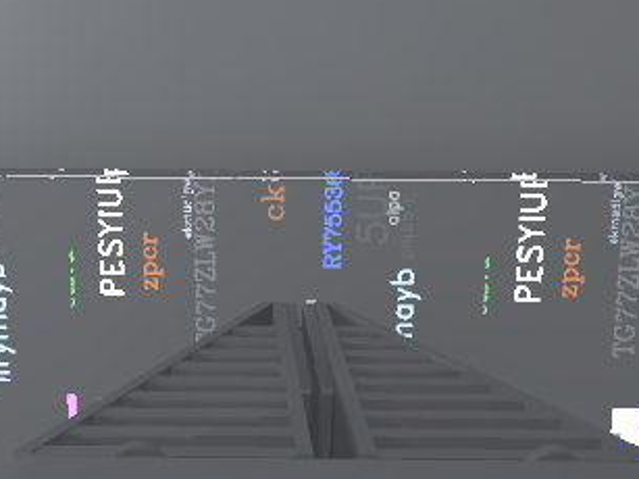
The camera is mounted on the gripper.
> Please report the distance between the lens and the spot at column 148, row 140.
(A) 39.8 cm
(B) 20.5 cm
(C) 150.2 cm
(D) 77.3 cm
B
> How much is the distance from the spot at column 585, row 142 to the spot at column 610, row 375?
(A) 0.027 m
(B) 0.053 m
B
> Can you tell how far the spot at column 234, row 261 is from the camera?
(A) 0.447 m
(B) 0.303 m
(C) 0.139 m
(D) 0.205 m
D
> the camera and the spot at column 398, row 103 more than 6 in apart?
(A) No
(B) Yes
B
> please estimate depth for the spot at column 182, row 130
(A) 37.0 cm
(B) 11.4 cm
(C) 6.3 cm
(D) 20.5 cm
D
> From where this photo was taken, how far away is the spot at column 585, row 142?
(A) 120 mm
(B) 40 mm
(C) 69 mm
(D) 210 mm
D
